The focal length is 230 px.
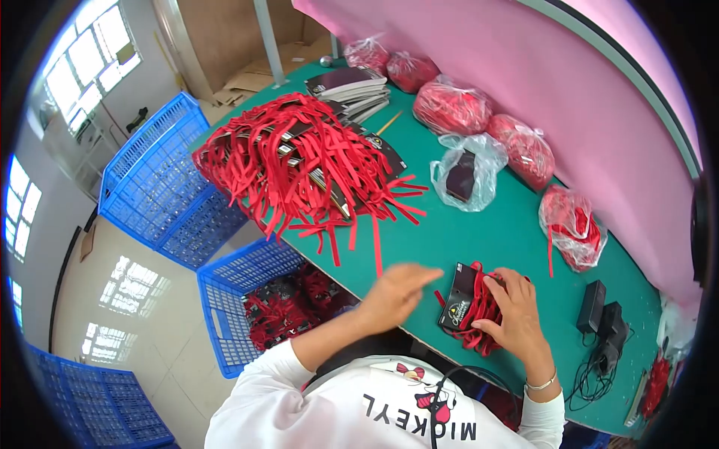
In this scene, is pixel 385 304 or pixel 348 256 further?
pixel 348 256

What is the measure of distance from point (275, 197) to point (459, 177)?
519 mm

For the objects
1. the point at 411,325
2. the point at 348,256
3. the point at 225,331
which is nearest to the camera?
the point at 411,325

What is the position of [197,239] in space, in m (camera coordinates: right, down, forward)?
(-1.261, 0.092, 1.344)

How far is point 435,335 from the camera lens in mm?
384

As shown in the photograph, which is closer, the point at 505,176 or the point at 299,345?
the point at 299,345

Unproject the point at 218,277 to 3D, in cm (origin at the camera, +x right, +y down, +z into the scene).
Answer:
(-80.8, 27.2, 102.2)

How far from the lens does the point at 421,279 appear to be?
34.0 cm

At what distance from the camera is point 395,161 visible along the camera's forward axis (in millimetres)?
556

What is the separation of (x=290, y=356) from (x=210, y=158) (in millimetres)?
610

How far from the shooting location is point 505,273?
356 mm

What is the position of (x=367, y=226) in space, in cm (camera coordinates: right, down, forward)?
(-0.3, -0.1, 47.8)

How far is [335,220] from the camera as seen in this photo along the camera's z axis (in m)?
0.477

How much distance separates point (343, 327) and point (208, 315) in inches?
33.92

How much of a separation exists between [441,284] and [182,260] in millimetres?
1836

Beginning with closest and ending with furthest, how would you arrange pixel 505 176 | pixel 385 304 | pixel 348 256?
pixel 385 304 < pixel 348 256 < pixel 505 176

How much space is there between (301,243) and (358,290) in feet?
0.495

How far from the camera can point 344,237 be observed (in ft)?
1.531

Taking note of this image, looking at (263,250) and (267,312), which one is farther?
(267,312)

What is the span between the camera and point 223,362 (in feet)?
2.373

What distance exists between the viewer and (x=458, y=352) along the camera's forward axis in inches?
14.49

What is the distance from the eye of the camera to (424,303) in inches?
16.17

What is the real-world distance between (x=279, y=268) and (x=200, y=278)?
47.0cm
